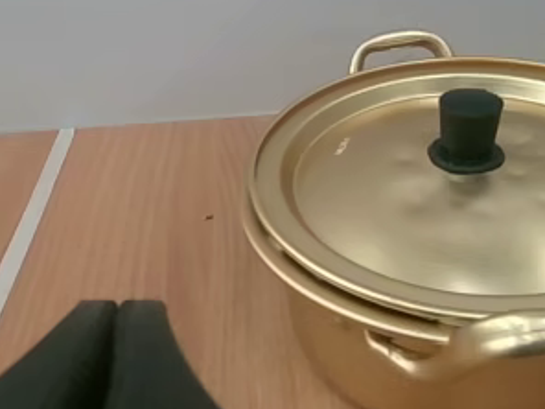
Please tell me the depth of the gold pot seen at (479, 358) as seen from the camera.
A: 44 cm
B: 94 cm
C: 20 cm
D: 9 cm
C
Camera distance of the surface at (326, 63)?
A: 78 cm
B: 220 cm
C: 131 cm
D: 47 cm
D
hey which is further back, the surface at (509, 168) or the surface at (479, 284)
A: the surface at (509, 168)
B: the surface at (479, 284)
A
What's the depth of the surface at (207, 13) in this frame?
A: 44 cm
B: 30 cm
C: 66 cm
A
